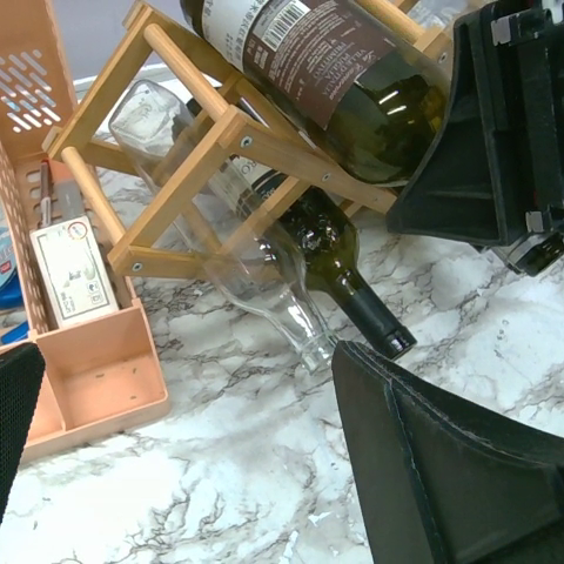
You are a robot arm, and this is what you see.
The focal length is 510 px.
What's the approach-axis offset to the bottle at (354, 85) from the fingertips?
17.8 centimeters
how far to the wine rack at (270, 143) from the fingertips
18.8 centimeters
Relative to the TCP, is the bottle at (354, 85) off to the right?
yep
